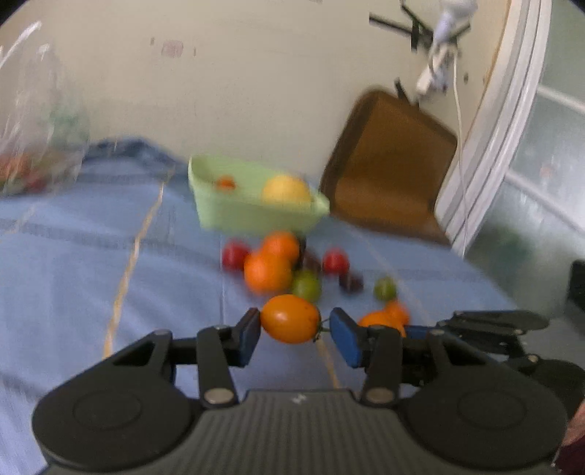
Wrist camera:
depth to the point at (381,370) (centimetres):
7.0
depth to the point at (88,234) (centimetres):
20.0
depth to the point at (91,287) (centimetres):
15.8
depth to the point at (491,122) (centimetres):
56.2
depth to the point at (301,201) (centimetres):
33.4
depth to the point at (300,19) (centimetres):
34.1
